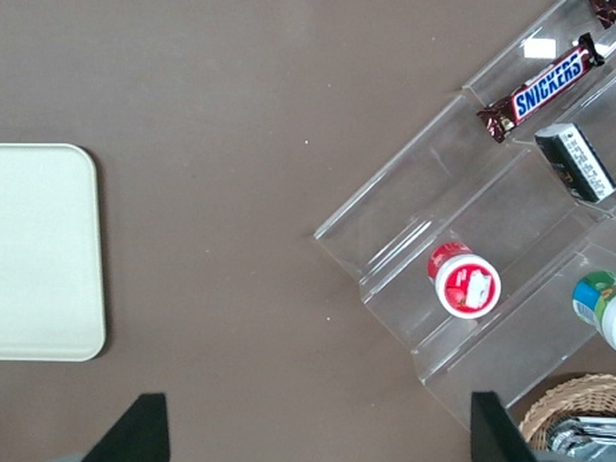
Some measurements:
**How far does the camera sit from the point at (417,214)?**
Maybe 58.6 cm.

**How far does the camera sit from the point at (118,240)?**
Maybe 63.1 cm.

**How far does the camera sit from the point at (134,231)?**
Maybe 62.7 cm.

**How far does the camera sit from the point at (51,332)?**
Maybe 65.8 cm.

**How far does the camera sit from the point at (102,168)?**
Maybe 61.9 cm.

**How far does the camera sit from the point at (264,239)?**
Maybe 61.3 cm.

